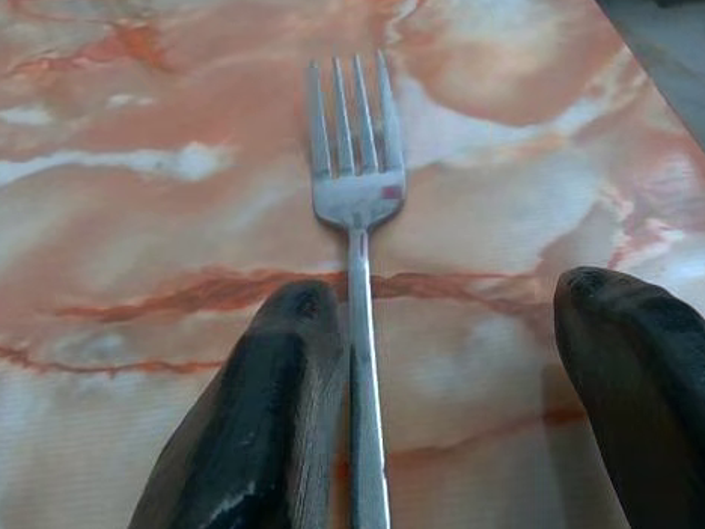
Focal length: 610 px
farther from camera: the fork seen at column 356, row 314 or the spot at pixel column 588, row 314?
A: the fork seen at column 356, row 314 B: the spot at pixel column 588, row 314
A

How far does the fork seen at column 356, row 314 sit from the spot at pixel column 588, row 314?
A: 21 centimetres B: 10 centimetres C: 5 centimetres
C

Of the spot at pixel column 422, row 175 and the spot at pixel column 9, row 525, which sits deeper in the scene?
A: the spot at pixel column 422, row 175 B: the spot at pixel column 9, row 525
A

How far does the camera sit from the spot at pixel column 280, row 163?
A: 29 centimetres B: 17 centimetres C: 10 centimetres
B

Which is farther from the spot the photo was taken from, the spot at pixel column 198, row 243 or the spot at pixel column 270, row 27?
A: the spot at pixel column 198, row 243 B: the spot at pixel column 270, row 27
B

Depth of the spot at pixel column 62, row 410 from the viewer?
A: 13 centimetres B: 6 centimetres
A

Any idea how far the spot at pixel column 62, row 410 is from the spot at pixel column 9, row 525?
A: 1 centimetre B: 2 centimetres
B

